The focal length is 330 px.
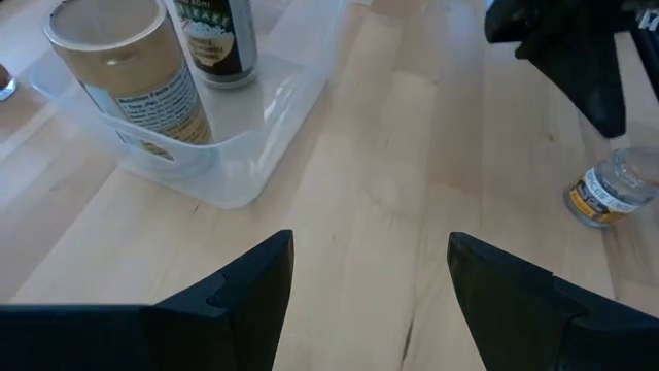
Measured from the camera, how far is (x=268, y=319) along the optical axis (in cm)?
8.0

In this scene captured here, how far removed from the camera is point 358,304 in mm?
216

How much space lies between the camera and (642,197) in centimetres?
22.0

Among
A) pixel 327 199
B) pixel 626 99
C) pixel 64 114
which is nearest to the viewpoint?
pixel 327 199

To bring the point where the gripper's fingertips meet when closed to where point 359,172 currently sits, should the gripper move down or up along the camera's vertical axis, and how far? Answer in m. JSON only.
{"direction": "up", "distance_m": 0.033}

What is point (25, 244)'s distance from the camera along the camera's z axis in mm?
221

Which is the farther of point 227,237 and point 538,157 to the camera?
point 538,157

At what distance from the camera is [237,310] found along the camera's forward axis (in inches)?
2.44

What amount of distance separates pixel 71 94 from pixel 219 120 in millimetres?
140

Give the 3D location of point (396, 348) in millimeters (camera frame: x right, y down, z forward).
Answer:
(39, 97, 203)

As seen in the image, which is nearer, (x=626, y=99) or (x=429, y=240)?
(x=429, y=240)

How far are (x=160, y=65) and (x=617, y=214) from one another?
315 millimetres

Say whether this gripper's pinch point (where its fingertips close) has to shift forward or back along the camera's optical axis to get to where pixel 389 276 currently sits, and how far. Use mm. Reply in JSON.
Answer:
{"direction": "forward", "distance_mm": 118}

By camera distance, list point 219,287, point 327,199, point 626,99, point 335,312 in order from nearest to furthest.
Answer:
1. point 219,287
2. point 335,312
3. point 327,199
4. point 626,99

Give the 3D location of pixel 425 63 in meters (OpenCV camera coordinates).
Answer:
(0.101, -0.136, 0.359)

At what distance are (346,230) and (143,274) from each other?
138 mm

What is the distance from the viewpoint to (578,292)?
0.066 metres

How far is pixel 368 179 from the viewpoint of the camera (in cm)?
27.0

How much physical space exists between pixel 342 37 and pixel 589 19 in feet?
0.810

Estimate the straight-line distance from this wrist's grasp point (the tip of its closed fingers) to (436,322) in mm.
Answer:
135

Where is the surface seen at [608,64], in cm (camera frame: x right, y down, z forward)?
(15.1, -6.8, 18.1)

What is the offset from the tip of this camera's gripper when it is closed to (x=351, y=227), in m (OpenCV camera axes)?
(0.004, 0.009, 0.136)

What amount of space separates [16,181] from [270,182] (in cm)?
18.7

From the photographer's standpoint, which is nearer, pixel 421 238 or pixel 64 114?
pixel 421 238

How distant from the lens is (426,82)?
0.342m

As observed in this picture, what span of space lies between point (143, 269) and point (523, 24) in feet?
0.927

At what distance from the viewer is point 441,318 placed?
0.704 ft
